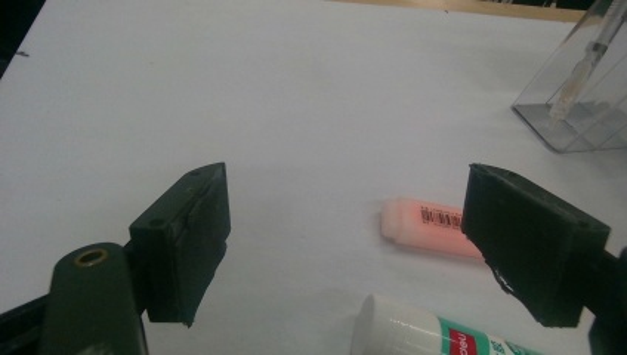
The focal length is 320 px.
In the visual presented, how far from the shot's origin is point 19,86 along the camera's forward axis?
19.1 cm

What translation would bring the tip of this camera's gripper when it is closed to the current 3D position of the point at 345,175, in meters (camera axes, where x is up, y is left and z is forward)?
(0.003, -0.009, 0.081)

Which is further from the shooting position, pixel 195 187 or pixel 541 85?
pixel 541 85

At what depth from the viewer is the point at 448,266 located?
166 millimetres

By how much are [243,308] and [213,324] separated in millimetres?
13

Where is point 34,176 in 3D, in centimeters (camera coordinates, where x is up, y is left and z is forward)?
(0.0, 13.6, 15.6)

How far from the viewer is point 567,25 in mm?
448

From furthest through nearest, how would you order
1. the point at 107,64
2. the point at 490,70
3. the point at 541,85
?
the point at 490,70 → the point at 541,85 → the point at 107,64

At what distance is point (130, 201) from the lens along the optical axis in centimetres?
15.7

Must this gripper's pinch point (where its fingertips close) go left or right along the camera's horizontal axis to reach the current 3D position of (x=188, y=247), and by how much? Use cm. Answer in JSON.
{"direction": "left", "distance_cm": 3.8}

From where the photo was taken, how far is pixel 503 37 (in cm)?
37.6

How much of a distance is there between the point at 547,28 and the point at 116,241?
21.27 inches

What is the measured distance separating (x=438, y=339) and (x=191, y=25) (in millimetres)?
279

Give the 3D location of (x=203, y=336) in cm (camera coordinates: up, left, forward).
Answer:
(-6.2, 4.3, 12.6)

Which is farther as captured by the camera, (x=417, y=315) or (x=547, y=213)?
(x=417, y=315)

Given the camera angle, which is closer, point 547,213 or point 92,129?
point 547,213

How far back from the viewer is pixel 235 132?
0.20 metres

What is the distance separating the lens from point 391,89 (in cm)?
26.0

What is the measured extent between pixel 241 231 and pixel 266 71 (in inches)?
5.44

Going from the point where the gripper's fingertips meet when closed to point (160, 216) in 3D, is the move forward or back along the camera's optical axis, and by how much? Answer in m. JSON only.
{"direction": "back", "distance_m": 0.042}

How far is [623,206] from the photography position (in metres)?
0.22

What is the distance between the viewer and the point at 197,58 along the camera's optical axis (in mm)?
239

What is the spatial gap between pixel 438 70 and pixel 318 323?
25.2 centimetres

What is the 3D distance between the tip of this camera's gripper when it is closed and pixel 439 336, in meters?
0.07

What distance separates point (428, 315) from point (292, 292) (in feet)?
0.19

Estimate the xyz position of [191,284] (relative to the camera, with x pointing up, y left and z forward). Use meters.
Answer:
(-0.025, 0.028, 0.074)

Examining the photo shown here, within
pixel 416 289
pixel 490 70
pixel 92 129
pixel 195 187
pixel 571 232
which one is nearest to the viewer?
pixel 571 232
